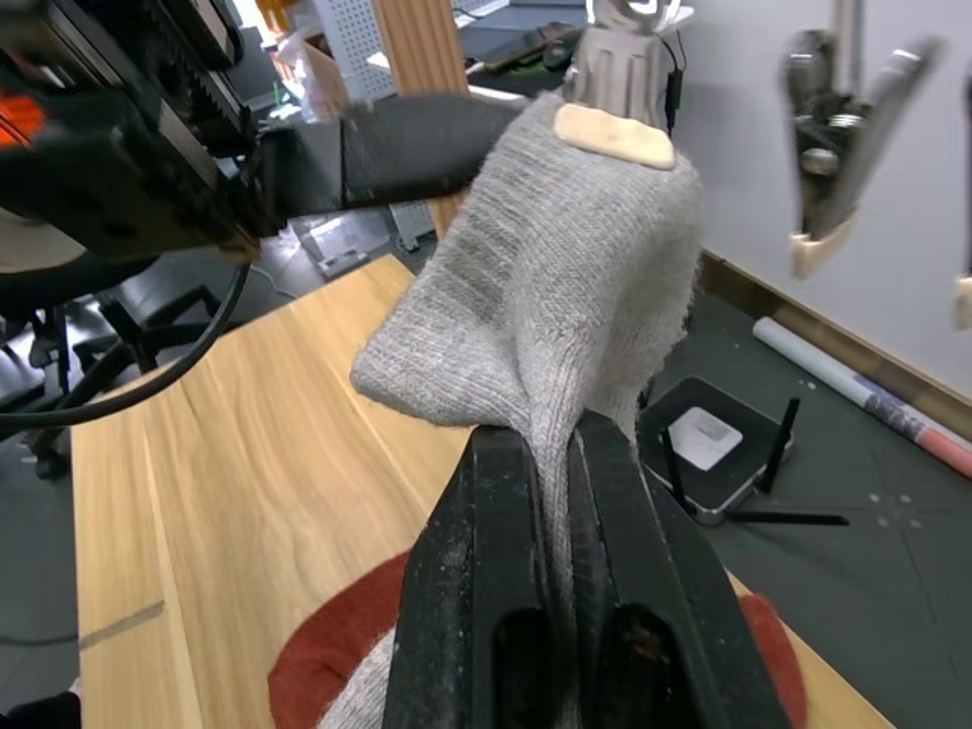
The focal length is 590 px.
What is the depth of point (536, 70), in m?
0.93
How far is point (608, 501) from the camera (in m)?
0.07
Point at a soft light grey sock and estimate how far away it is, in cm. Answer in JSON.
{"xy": [541, 315], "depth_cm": 9.1}
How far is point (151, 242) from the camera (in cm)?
12.3
